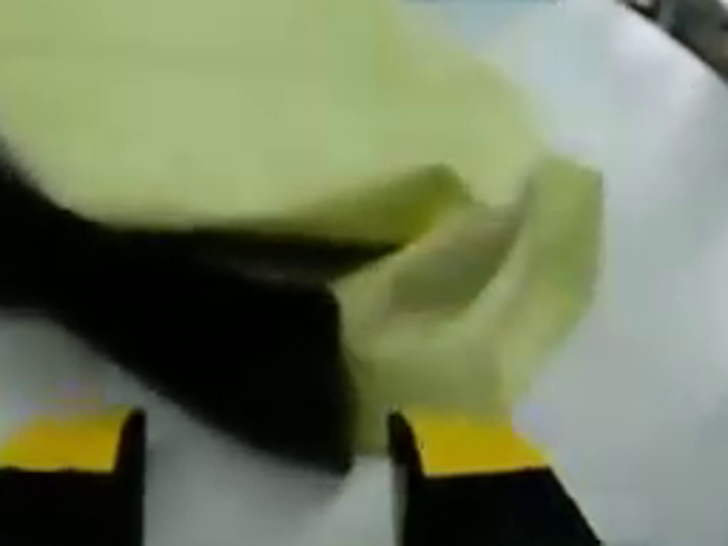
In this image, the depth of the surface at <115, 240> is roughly 0.135m.
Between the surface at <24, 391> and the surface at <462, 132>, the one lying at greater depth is the surface at <462, 132>.
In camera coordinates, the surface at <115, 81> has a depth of 0.196m.
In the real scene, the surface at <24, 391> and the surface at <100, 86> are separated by 0.117m, point to point.
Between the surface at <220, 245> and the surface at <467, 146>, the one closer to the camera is the surface at <220, 245>.
